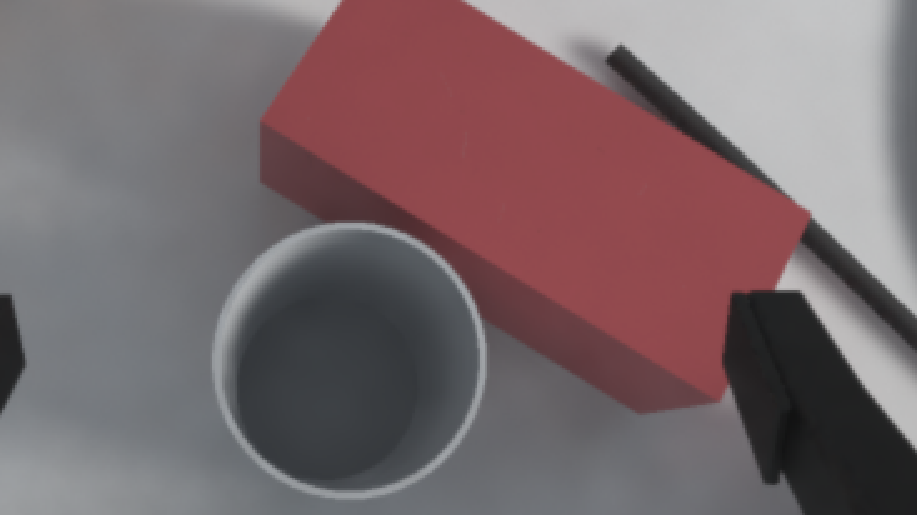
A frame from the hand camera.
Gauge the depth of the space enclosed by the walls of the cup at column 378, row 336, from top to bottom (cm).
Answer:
6.7 cm
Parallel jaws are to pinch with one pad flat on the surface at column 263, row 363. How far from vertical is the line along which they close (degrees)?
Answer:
0°
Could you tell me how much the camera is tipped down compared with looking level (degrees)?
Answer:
76°
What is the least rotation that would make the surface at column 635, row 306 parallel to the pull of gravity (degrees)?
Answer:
90°
